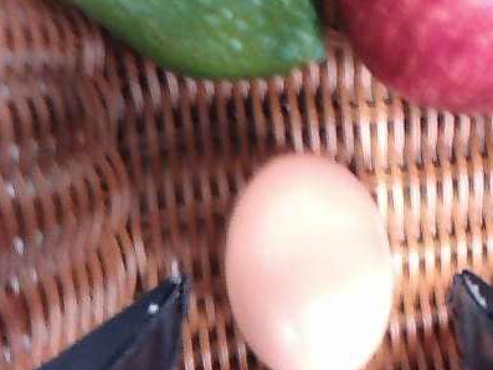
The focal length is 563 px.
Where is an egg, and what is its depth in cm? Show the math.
Location: (308, 267)
Endpoints: (225, 272), (393, 272)
Span in the image = 393 − 225 = 168 px
Actual span ≈ 4.2 cm
Distance = focal length × actual span / span in the image = 563 × 4.2 / 168 = 14.1 cm
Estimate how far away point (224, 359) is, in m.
0.170
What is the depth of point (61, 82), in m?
0.146
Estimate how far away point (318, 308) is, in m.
0.133
